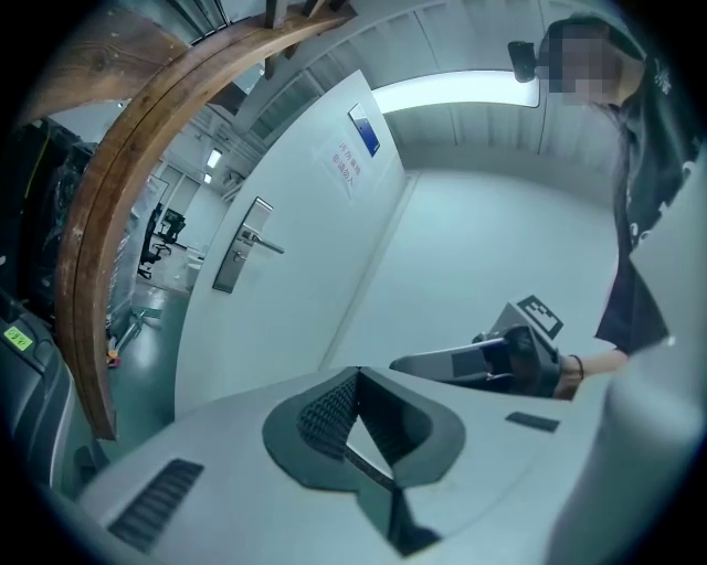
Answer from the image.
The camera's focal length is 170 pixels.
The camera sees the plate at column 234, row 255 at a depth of 47.9 cm.
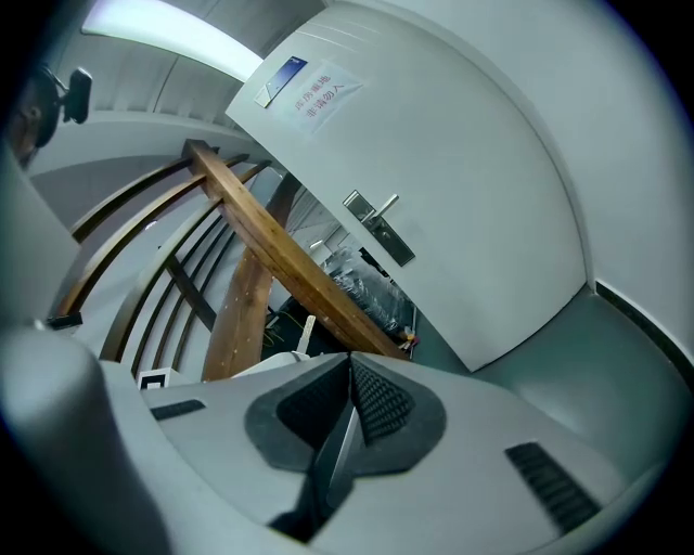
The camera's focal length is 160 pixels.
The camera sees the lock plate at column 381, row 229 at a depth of 59.2 cm.
